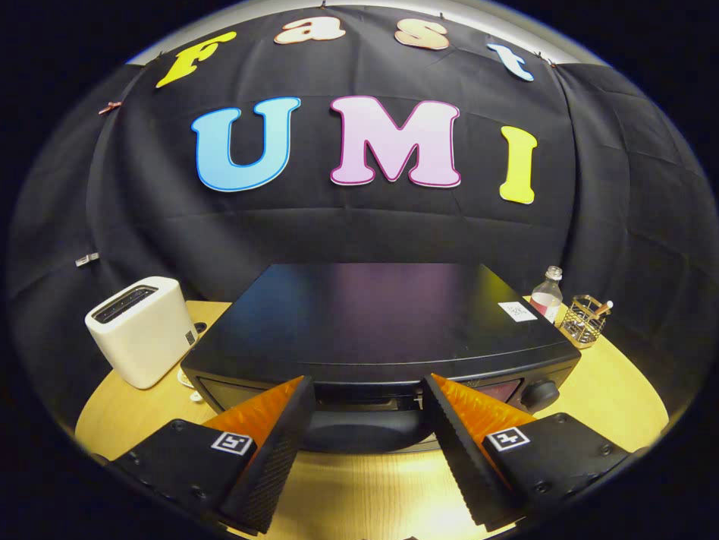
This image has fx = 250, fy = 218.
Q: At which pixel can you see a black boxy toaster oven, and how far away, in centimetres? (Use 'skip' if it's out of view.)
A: (x=373, y=317), 21.1 centimeters
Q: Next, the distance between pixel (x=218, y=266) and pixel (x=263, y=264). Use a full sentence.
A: The real-world distance between pixel (x=218, y=266) and pixel (x=263, y=264) is approximately 15.0 centimeters.
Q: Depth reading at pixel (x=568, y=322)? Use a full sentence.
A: The camera sees pixel (x=568, y=322) at a depth of 42.3 centimeters.
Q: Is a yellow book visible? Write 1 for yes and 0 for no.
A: 0
